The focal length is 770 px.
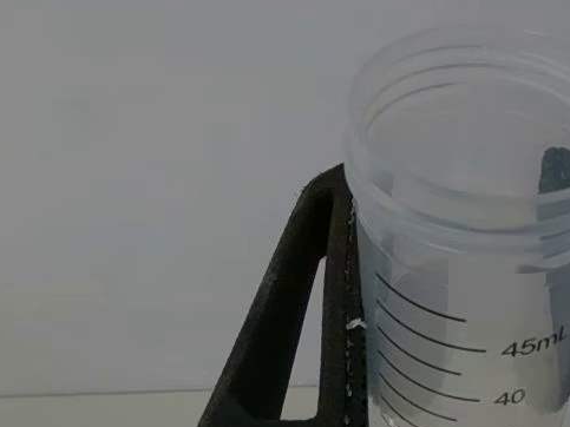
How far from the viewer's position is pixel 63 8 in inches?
10.30

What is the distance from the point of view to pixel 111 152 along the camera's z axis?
12.00 inches

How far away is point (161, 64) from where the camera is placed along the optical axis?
27.4 centimetres

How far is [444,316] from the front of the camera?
134 mm

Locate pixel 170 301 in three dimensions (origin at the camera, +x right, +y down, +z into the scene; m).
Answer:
(-0.052, 0.041, 0.370)

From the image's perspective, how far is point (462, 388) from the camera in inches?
5.59

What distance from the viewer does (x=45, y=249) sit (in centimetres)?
34.7

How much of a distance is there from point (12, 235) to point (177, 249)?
6.8 centimetres

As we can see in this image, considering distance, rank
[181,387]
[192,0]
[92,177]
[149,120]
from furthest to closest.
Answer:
1. [181,387]
2. [92,177]
3. [149,120]
4. [192,0]

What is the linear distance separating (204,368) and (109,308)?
6.5cm

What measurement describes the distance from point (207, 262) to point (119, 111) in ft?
0.284

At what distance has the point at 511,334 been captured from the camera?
133 mm

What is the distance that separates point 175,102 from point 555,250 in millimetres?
188

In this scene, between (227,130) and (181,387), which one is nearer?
(227,130)

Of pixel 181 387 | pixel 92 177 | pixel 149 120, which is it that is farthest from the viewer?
pixel 181 387

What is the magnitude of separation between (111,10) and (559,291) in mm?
185

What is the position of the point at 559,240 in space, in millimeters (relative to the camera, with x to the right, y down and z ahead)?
(45, 4, 122)

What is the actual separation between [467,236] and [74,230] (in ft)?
0.802

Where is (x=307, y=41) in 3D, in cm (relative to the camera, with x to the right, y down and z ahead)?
(0.8, -5.8, 26.3)

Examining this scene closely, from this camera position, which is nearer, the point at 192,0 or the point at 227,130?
the point at 192,0

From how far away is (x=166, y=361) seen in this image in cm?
40.7

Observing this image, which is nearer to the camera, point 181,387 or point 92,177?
point 92,177

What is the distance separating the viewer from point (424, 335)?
138 mm
